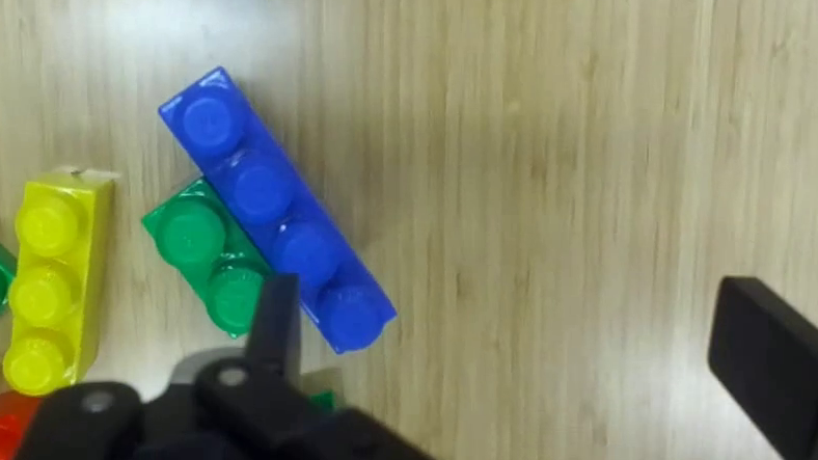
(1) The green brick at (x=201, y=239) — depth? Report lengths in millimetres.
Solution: About 288 mm
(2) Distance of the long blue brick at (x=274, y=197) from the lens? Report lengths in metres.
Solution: About 0.286 m
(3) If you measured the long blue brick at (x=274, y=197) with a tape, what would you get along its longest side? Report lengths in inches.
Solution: About 4.7 in
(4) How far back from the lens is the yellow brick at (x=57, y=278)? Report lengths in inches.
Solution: About 12.8 in
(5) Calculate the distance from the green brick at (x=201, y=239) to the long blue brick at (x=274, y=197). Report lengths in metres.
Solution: About 0.032 m
